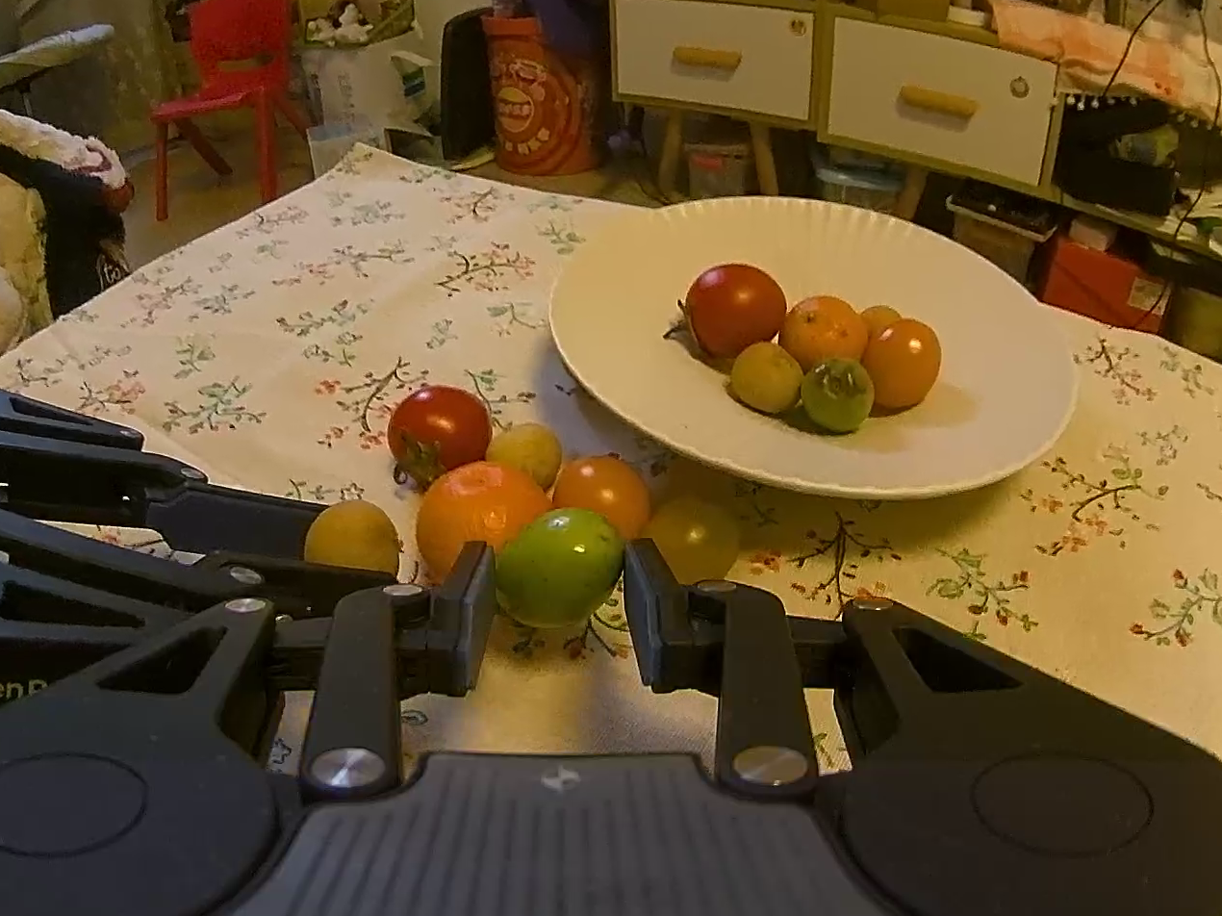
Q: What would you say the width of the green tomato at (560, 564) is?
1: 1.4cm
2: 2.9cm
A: 2
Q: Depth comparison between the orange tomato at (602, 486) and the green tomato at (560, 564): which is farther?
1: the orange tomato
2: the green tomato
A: 1
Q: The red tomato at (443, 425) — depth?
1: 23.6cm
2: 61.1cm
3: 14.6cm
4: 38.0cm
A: 1
